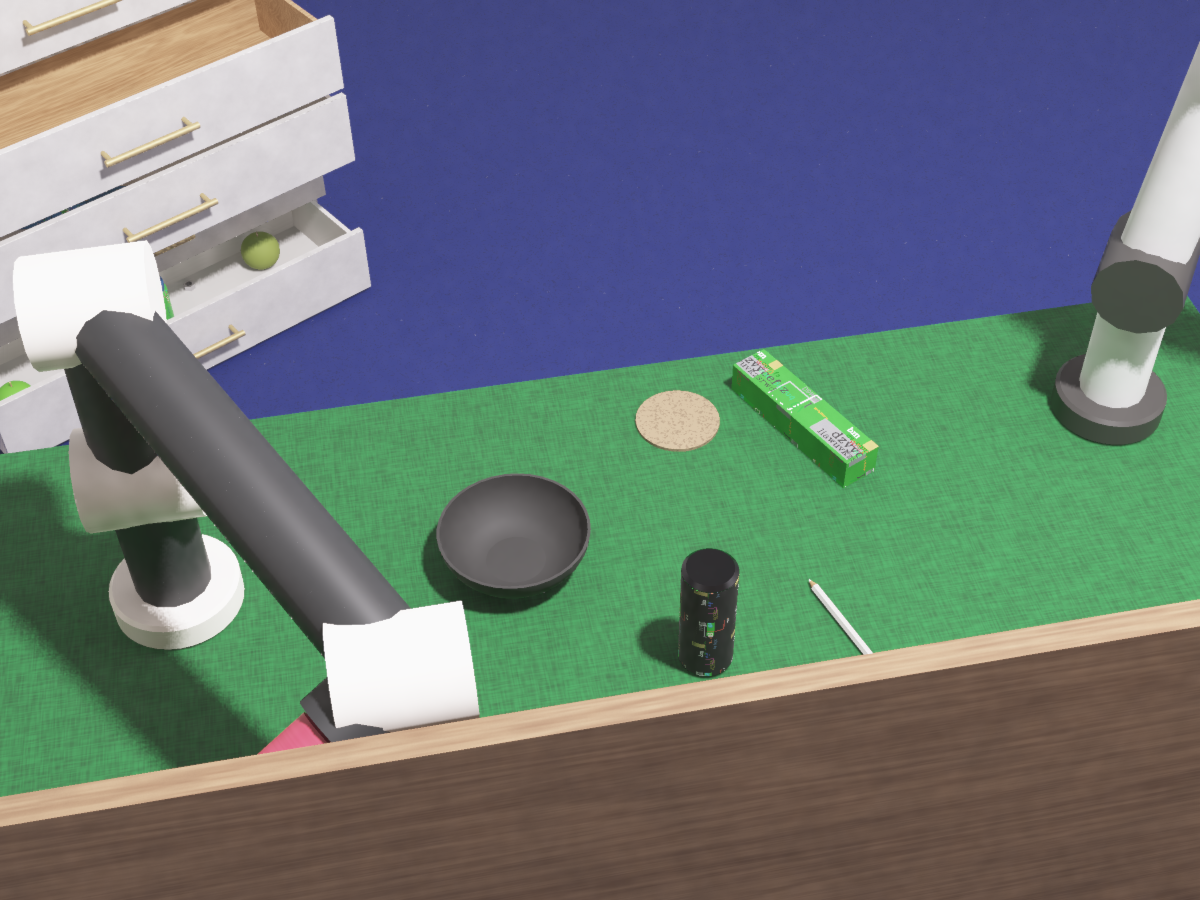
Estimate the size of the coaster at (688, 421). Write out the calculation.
Physical size ≈ 9.2 cm
Edge pixels: (636, 421), (719, 421)
Size in pixels = 719 - 636 = 83 px
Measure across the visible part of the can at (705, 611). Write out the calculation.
Physical size ≈ 5.0 cm
Edge pixels: (680, 611), (735, 613)
Size in pixels = sqrt((735 - 680)^2 + (613 - 611)^2) = 55 px
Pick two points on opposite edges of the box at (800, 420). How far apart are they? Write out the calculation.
Physical size ≈ 5.8 cm
Edge pixels: (786, 437), (821, 398)
Size in pixels = sqrt((821 - 786)^2 + (437 - 398)^2) = 52 px
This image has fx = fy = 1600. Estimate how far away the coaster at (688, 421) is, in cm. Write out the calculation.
Depth = focal length * physical size / size in pixels = 1600 * 9.2 / 83 = 177.3 cm
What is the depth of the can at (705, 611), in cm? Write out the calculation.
Depth = focal length * physical size / size in pixels = 1600 * 5.0 / 55 = 145.5 cm
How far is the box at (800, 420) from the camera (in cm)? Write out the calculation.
Depth = focal length * physical size / size in pixels = 1600 * 5.8 / 52 = 178.5 cm
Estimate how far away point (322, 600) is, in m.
1.208
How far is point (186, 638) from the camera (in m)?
1.552
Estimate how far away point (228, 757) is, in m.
1.475
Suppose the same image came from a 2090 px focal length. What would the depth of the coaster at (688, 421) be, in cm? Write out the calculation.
Depth = focal length * physical size / size in pixels = 2090 * 9.2 / 83 = 231.7 cm
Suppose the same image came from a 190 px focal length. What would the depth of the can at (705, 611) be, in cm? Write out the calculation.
Depth = focal length * physical size / size in pixels = 190 * 5.0 / 55 = 17.3 cm
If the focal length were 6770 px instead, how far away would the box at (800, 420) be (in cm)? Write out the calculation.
Depth = focal length * physical size / size in pixels = 6770 * 5.8 / 52 = 755.1 cm
